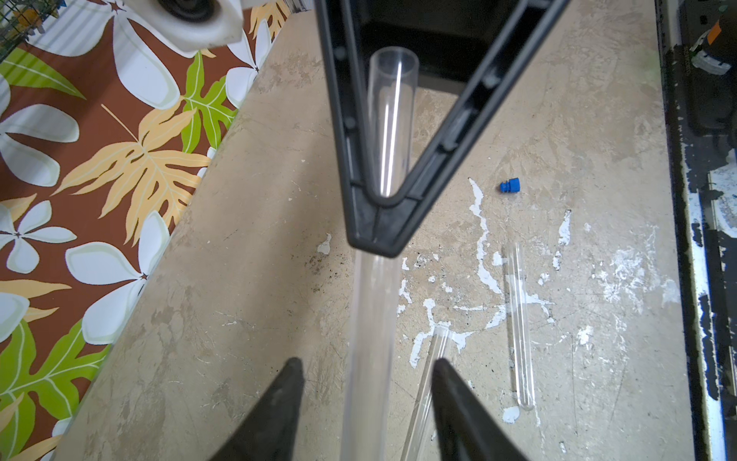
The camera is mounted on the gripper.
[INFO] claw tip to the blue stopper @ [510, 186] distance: 29.3 centimeters
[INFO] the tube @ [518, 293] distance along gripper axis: 15.5 centimeters
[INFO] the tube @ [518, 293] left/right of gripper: Right
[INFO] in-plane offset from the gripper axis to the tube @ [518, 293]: 16.2 centimeters to the right, then 9.6 centimeters down
